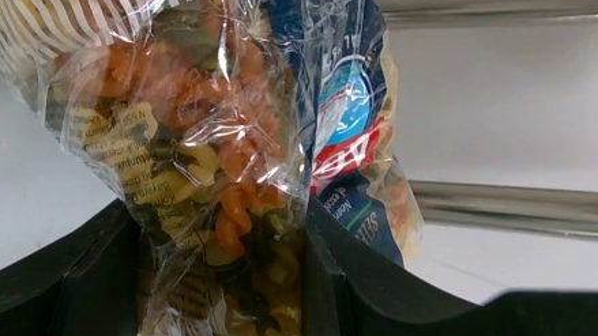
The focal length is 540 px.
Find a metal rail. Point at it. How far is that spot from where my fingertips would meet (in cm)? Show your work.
Where the fingertips would meet: at (219, 199), depth ≈ 14.9 cm
Metal rail: at (578, 215), depth ≈ 27.1 cm
Forward = object depth - fingertip depth = 27.1 - 14.9 = 12.2 cm
Right of the fingertips ≈ 17.9 cm
Down from the fingertips ≈ 2.4 cm
Distance = √(forward² + right² + down²) = √(12.2² + 17.9² + 2.4²) = 21.8 cm
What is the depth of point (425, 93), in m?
0.435
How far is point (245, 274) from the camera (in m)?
0.114
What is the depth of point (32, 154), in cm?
27.9
